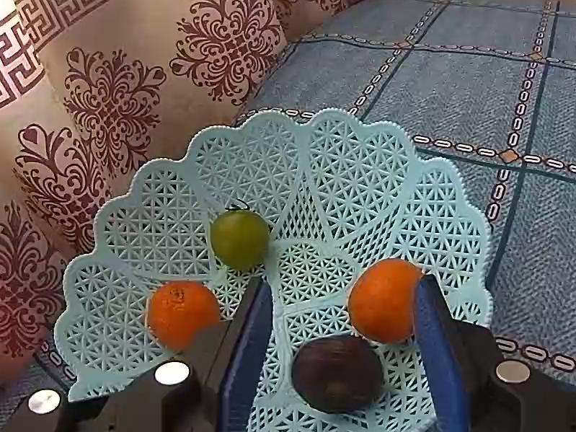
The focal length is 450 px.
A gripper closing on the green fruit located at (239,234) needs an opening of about 33 mm.
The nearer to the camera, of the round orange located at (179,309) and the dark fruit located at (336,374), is the dark fruit.
